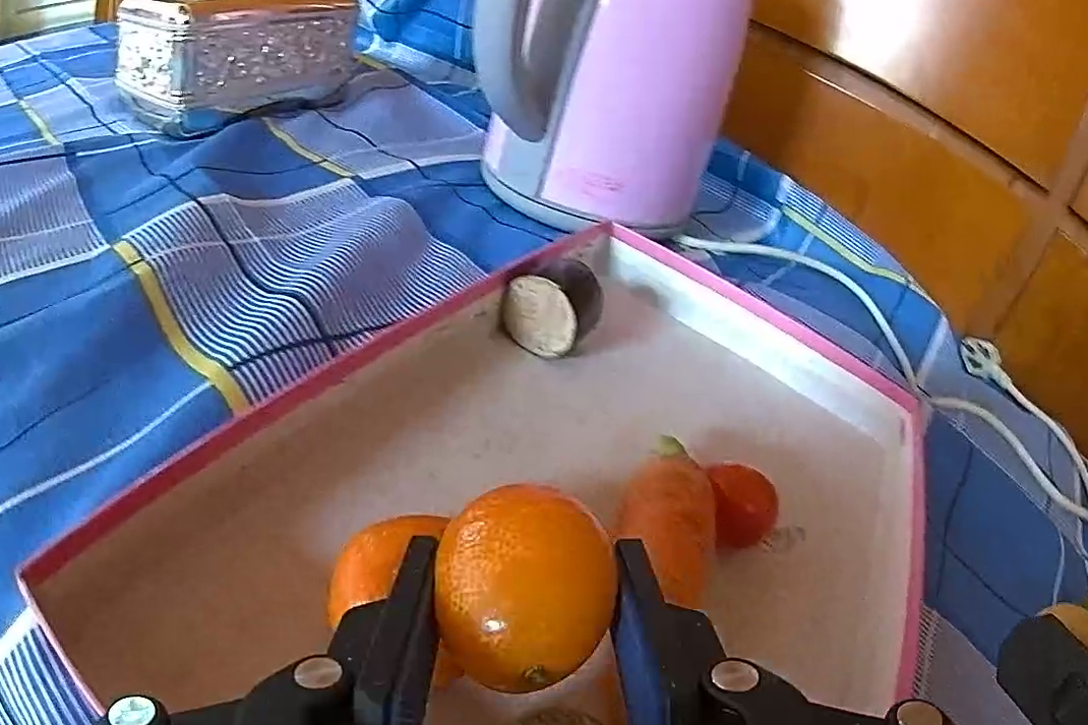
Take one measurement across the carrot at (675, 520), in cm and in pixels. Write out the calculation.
Actual size ~ 2.8 cm
Edge pixels: (620, 507), (715, 531)
Apparent size = sqrt((715 - 620)**2 + (531 - 507)**2) = 98 px
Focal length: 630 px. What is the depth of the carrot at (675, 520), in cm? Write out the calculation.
Depth = focal length * actual size / apparent size = 630 * 2.8 / 98 = 18.0 cm
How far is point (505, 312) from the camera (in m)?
0.252
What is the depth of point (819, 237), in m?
0.461
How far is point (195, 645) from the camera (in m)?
0.127
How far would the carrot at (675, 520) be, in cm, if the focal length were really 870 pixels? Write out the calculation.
Depth = focal length * actual size / apparent size = 870 * 2.8 / 98 = 24.9 cm
